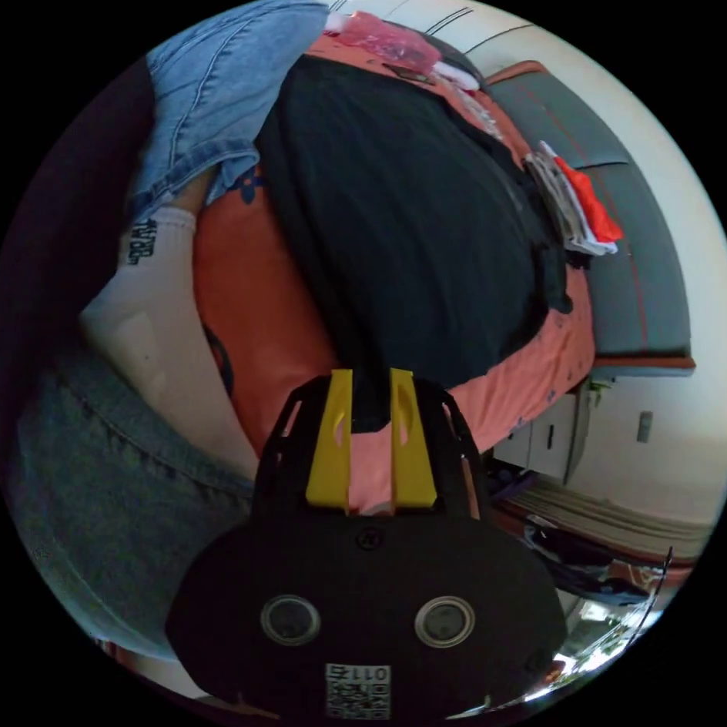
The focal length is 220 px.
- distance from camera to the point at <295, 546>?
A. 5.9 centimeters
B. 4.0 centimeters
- B
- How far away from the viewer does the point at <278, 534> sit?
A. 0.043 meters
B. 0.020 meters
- A
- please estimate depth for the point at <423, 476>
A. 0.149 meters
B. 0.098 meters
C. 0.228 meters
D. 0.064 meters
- D
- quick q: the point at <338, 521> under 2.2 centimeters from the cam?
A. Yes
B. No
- B
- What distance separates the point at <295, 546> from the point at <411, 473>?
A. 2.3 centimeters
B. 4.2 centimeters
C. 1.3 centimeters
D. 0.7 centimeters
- B
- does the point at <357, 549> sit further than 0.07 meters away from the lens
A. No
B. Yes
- A
